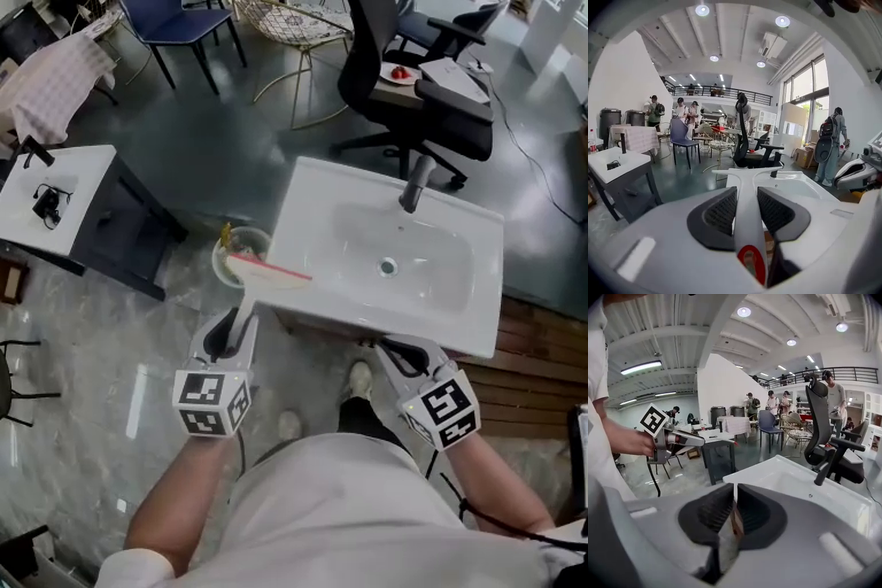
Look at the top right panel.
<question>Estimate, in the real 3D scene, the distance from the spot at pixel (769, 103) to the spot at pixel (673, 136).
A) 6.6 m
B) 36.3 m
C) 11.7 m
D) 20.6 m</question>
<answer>A)</answer>
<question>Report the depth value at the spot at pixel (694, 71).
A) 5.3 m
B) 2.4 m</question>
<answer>A)</answer>
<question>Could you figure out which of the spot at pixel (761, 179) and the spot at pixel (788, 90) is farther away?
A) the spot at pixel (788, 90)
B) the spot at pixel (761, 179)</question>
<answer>A)</answer>
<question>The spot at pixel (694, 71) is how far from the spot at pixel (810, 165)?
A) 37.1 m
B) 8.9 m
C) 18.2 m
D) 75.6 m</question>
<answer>B)</answer>
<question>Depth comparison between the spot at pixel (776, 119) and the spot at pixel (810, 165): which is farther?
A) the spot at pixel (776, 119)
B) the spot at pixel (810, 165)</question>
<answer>A)</answer>
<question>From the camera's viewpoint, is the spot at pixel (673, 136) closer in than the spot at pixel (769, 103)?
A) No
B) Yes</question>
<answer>B)</answer>
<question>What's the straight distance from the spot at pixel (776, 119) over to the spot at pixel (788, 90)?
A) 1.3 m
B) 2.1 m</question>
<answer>B)</answer>
